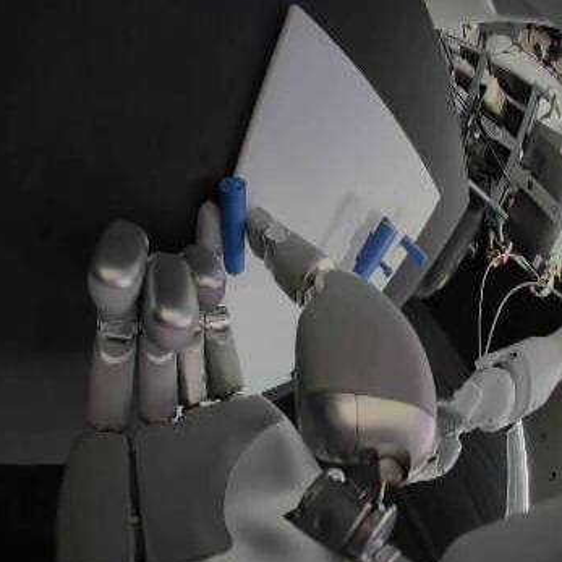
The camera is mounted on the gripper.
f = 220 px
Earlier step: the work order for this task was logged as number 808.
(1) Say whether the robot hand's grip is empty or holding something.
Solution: It is holding something between its thumb and a finger.
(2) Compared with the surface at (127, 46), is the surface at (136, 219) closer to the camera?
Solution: No
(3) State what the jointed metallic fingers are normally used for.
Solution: Grasping and handling objects
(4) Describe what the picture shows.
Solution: A grey robotic hand pinches a blue cylinder above a white board on a dark surface, with more blue pieces on the board and wiring and metal framework at the right.
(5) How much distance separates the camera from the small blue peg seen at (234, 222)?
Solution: 0.12 metres
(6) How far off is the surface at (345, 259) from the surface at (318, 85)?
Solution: 0.16 metres
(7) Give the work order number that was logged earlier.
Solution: 808
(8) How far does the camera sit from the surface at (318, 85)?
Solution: 0.11 metres
